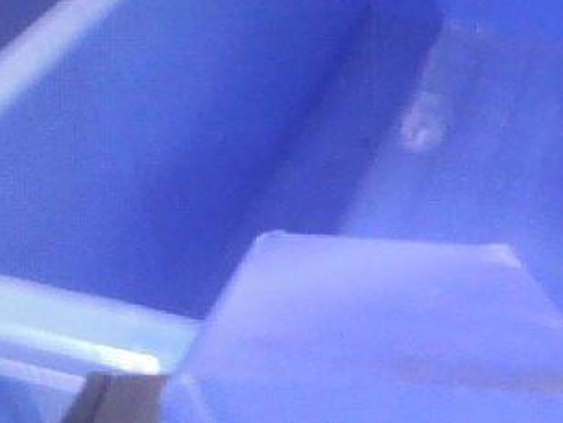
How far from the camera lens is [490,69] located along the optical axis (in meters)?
0.585

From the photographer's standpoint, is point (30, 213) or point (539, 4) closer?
point (30, 213)

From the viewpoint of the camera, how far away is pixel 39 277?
34.4cm

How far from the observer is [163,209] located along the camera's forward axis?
0.417m

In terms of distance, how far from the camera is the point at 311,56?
0.556 metres

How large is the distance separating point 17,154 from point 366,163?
0.807 ft

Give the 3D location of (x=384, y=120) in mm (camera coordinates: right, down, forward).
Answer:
(63, -56, 556)

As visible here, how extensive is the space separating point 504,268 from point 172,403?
0.168 feet

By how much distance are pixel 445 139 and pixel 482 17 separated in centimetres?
12.8

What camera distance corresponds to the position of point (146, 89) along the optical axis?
39.0 cm

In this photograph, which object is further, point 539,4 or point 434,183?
point 539,4

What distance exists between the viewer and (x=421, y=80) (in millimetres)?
583

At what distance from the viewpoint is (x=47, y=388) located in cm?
25.5

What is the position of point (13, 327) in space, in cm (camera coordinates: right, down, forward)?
(-6.6, 2.9, 24.0)

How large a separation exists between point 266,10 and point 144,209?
0.471 feet

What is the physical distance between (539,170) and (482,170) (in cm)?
3.3

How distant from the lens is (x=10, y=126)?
317mm

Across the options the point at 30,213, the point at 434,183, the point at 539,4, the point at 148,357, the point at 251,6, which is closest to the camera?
the point at 148,357

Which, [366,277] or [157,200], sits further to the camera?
[157,200]

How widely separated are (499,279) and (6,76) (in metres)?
0.254

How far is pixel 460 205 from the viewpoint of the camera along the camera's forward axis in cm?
49.5

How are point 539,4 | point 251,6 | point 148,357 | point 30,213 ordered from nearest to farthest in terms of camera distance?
1. point 148,357
2. point 30,213
3. point 251,6
4. point 539,4

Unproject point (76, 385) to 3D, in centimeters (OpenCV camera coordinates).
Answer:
(-5.1, 4.4, 24.2)
